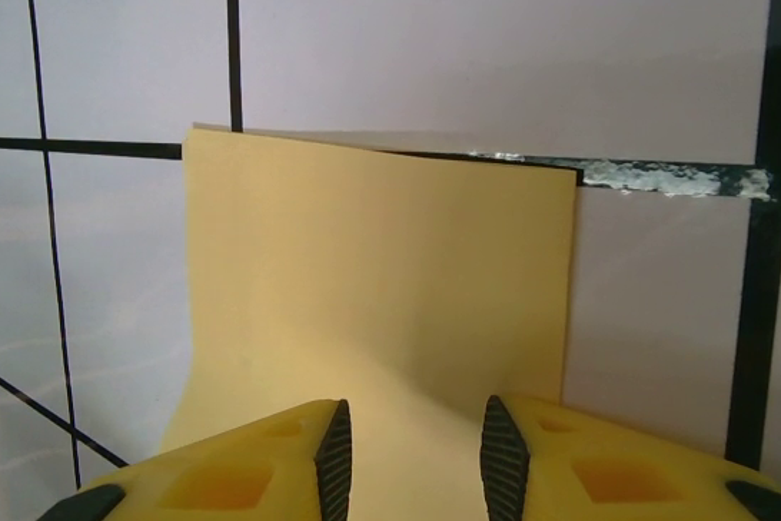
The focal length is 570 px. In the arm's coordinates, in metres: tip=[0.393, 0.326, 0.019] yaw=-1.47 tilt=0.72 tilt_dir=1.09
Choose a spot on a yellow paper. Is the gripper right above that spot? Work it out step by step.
Yellow paper: pixel (396, 284)
Where the gripper would land: (447, 410)
Gap right in the picture ≈ -0.010 m
Gap up in the picture ≈ 0.021 m
Picture right, in the arm's axes = (cos(yaw), sin(yaw)) = (cos(-1.47), sin(-1.47)) = (0.101, -0.995)
Picture up, in the arm's axes = (-sin(yaw), cos(yaw)) = (0.995, 0.101)
Move = gap right × picture right + gap up × picture up = -0.010 × (0.101, -0.995) + 0.021 × (0.995, 0.101) = (0.020, 0.012) m
Goal = tip + move = (0.393, 0.326) + (0.020, 0.012) = (0.413, 0.338) m
Length of the move = √(0.020² + 0.012²) = 0.023 m
Lined up (within 0.02 m)? 0.023 ≥ 0.02, so no
